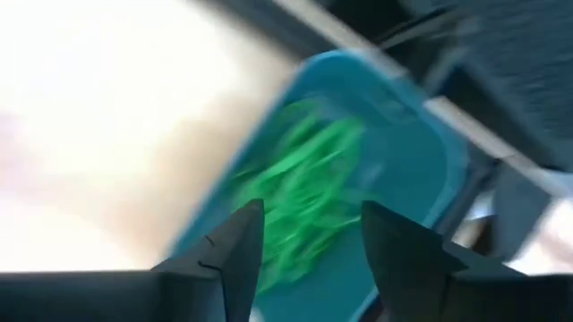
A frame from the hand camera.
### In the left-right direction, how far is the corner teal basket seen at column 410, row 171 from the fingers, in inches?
2.5 in right.

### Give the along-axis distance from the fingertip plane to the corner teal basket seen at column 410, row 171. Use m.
Approximately 0.069 m.

